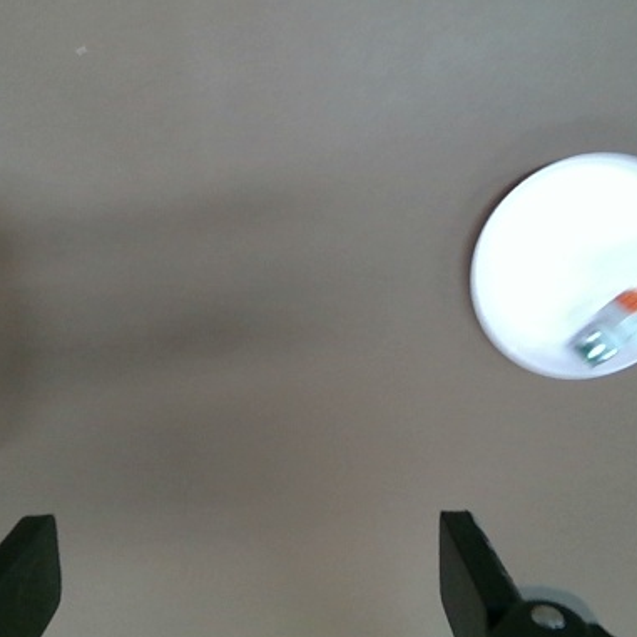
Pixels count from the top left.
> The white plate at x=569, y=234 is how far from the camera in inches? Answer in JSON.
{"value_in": 20.8}
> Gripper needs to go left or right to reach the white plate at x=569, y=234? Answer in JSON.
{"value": "right"}
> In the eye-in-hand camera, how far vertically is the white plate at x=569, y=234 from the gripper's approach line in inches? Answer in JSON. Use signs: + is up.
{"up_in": 2.5}
